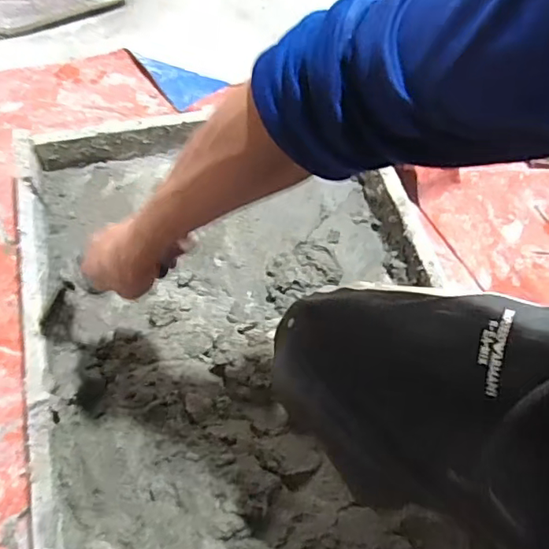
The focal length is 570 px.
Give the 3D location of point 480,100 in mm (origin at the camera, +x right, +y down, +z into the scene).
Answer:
(90, -76, 244)

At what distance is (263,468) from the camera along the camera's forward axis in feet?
2.100

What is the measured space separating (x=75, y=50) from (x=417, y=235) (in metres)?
0.756

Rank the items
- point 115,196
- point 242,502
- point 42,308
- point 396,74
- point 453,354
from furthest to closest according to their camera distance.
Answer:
1. point 115,196
2. point 42,308
3. point 242,502
4. point 453,354
5. point 396,74

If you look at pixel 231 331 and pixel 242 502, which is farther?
pixel 231 331

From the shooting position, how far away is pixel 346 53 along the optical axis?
296 millimetres

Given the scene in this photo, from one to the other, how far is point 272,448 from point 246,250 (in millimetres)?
300

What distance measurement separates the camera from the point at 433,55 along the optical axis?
0.844 feet

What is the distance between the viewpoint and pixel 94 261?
1.694 feet

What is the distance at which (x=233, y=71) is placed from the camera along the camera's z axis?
1203 millimetres

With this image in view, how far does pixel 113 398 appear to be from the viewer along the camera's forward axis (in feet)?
2.286

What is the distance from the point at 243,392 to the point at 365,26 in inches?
18.51

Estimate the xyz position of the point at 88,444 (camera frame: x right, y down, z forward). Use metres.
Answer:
(-0.212, 0.194, 0.668)

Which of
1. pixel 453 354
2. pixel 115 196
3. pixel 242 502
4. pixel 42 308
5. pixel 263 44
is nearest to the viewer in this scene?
pixel 453 354

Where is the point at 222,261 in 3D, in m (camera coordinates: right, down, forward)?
(-0.073, -0.019, 0.827)

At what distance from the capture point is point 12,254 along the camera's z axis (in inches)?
33.60

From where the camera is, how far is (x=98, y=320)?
30.29 inches

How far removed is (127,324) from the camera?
2.439 ft

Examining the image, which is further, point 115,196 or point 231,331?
point 115,196

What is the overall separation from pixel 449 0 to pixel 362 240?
0.605 m

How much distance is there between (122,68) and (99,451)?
707 mm

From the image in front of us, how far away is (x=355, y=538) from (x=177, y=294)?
379 mm
